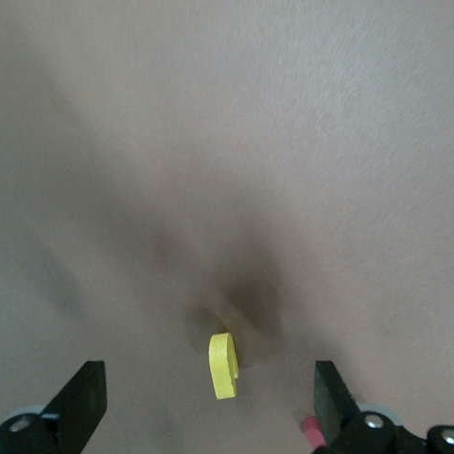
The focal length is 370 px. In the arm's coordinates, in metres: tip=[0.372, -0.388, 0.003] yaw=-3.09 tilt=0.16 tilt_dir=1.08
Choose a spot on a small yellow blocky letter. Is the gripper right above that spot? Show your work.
Small yellow blocky letter: at (223, 358)
Going straight down, the gripper lands at: (210, 369)
Gap right in the picture: about 0.008 m
Gap up in the picture: about 0.014 m
Picture right, in the arm's axes = (cos(yaw), sin(yaw)) = (cos(-3.09), sin(-3.09)) = (-0.999, -0.052)
Picture up, in the arm's axes = (-sin(yaw), cos(yaw)) = (0.052, -0.999)
Move = gap right * picture right + gap up * picture up = 0.008 * (-0.999, -0.052) + 0.014 * (0.052, -0.999) = (-0.007, -0.014) m
Target = tip + move = (0.372, -0.388) + (-0.007, -0.014) = (0.365, -0.402) m
Length of the move = sqrt((-0.007)^2 + (-0.014)^2) = 0.016 m
Lined up (within 0.02 m)? 0.016 < 0.02, so yes
